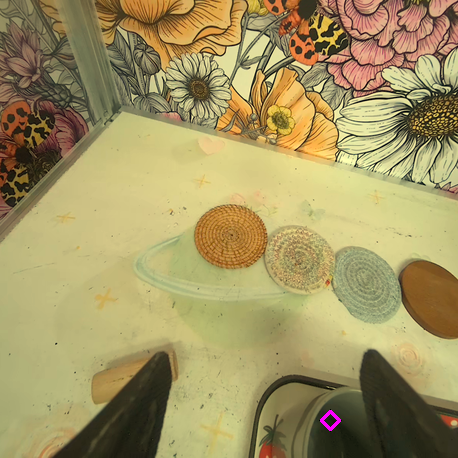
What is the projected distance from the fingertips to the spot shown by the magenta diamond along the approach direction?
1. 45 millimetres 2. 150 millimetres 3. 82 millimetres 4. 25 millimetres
3.
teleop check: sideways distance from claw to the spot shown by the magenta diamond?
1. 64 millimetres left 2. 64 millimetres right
2.
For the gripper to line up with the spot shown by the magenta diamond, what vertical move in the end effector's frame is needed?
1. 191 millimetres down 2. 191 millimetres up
1.
